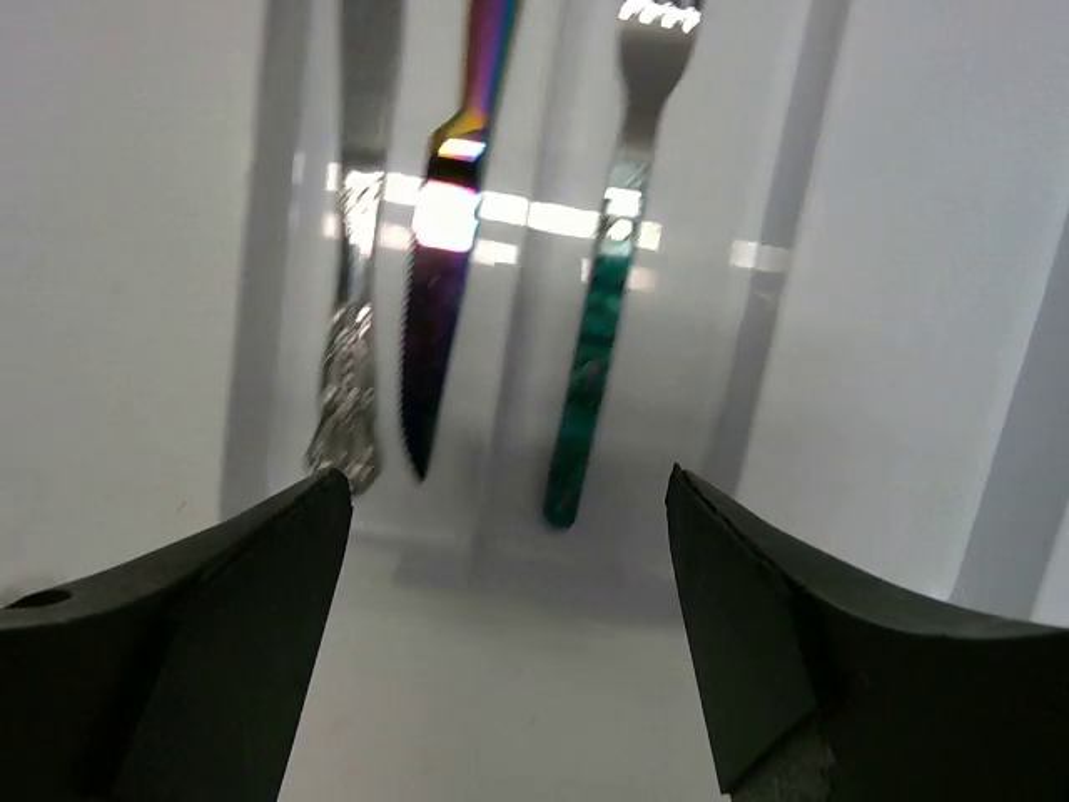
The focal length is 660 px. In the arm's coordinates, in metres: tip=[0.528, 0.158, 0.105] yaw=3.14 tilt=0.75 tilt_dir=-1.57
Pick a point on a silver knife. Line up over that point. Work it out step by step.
Silver knife: at (343, 385)
Going straight down, the gripper lands at: (518, 424)
Gap right in the image: about -0.061 m
Gap up in the image: about 0.014 m
Image right, in the arm's axes = (cos(yaw), sin(yaw)) = (cos(3.14), sin(3.14)) = (-1.000, 0.002)
Image up, in the arm's axes = (-sin(yaw), cos(yaw)) = (-0.002, -1.000)
Move = gap right * image right + gap up * image up = -0.061 * (-1.000, 0.002) + 0.014 * (-0.002, -1.000) = (0.061, -0.014) m
Target = tip + move = (0.528, 0.158) + (0.061, -0.014) = (0.589, 0.144) m
Length of the move = sqrt(0.061^2 + (-0.014)^2) = 0.063 m
Already lined up (within 0.02 m)? 0.063 >= 0.02, so no
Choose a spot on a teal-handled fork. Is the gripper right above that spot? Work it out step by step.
Teal-handled fork: at (593, 351)
Going straight down, the gripper lands at: (518, 424)
Gap right in the image: about 0.027 m
Gap up in the image: about 0.026 m
Image right, in the arm's axes = (cos(yaw), sin(yaw)) = (cos(3.14), sin(3.14)) = (-1.000, 0.002)
Image up, in the arm's axes = (-sin(yaw), cos(yaw)) = (-0.002, -1.000)
Move = gap right * image right + gap up * image up = 0.027 * (-1.000, 0.002) + 0.026 * (-0.002, -1.000) = (-0.027, -0.026) m
Target = tip + move = (0.528, 0.158) + (-0.027, -0.026) = (0.501, 0.132) m
Length of the move = sqrt((-0.027)^2 + (-0.026)^2) = 0.037 m
Lined up (within 0.02 m)? 0.037 >= 0.02, so no
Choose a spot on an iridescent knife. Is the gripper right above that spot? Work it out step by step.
Iridescent knife: at (438, 318)
Going straight down, the gripper lands at: (518, 424)
Gap right in the image: about -0.027 m
Gap up in the image: about 0.037 m
Image right, in the arm's axes = (cos(yaw), sin(yaw)) = (cos(3.14), sin(3.14)) = (-1.000, 0.002)
Image up, in the arm's axes = (-sin(yaw), cos(yaw)) = (-0.002, -1.000)
Move = gap right * image right + gap up * image up = -0.027 * (-1.000, 0.002) + 0.037 * (-0.002, -1.000) = (0.027, -0.037) m
Target = tip + move = (0.528, 0.158) + (0.027, -0.037) = (0.555, 0.121) m
Length of the move = sqrt(0.027^2 + (-0.037)^2) = 0.046 m
Lined up (within 0.02 m)? 0.046 >= 0.02, so no
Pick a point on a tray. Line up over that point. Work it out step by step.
Tray: at (707, 301)
Going straight down, the gripper lands at: (518, 424)
Gap right in the image: about 0.066 m
Gap up in the image: about 0.044 m
Image right, in the arm's axes = (cos(yaw), sin(yaw)) = (cos(3.14), sin(3.14)) = (-1.000, 0.002)
Image up, in the arm's axes = (-sin(yaw), cos(yaw)) = (-0.002, -1.000)
Move = gap right * image right + gap up * image up = 0.066 * (-1.000, 0.002) + 0.044 * (-0.002, -1.000) = (-0.066, -0.044) m
Target = tip + move = (0.528, 0.158) + (-0.066, -0.044) = (0.462, 0.114) m
Length of the move = sqrt((-0.066)^2 + (-0.044)^2) = 0.079 m
Already lined up (within 0.02 m)? 0.079 >= 0.02, so no
